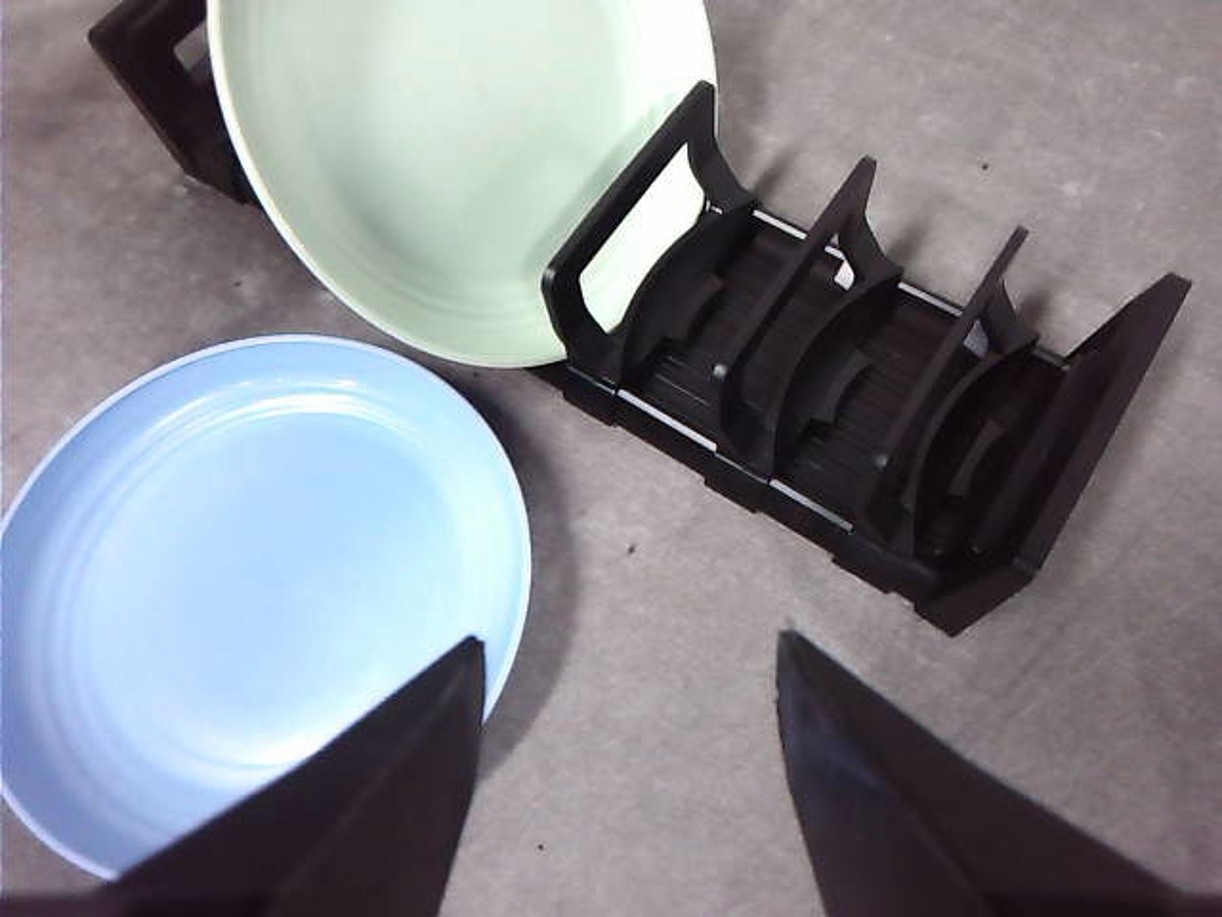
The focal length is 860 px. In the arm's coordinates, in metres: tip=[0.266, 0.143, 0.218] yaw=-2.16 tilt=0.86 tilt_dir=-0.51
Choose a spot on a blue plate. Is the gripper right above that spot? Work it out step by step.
Blue plate: at (287, 516)
Going straight down, the gripper lands at: (677, 805)
Error right in the image ≈ -0.149 m
Error up in the image ≈ 0.105 m
Image right, in the arm's axes = (cos(yaw), sin(yaw)) = (cos(-2.16), sin(-2.16)) = (-0.556, -0.831)
Image up, in the arm's axes = (-sin(yaw), cos(yaw)) = (0.831, -0.556)
Move = error right * image right + error up * image up = -0.149 * (-0.556, -0.831) + 0.105 * (0.831, -0.556) = (0.170, 0.065) m
New position = tip + move = (0.266, 0.143) + (0.170, 0.065) = (0.436, 0.208) m
Length of the move = sqrt(0.170^2 + 0.065^2) = 0.182 m
Lined up (within 0.02 m)? 0.182 >= 0.02, so no
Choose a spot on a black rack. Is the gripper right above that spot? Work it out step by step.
Black rack: at (902, 425)
Going straight down, the gripper lands at: (677, 805)
Error right in the image ≈ 0.073 m
Error up in the image ≈ 0.099 m
Image right, in the arm's axes = (cos(yaw), sin(yaw)) = (cos(-2.16), sin(-2.16)) = (-0.556, -0.831)
Image up, in the arm's axes = (-sin(yaw), cos(yaw)) = (0.831, -0.556)
Move = error right * image right + error up * image up = 0.073 * (-0.556, -0.831) + 0.099 * (0.831, -0.556) = (0.042, -0.116) m
New position = tip + move = (0.266, 0.143) + (0.042, -0.116) = (0.308, 0.027) m
Length of the move = sqrt(0.042^2 + (-0.116)^2) = 0.123 m
Lined up (within 0.02 m)? 0.123 >= 0.02, so no
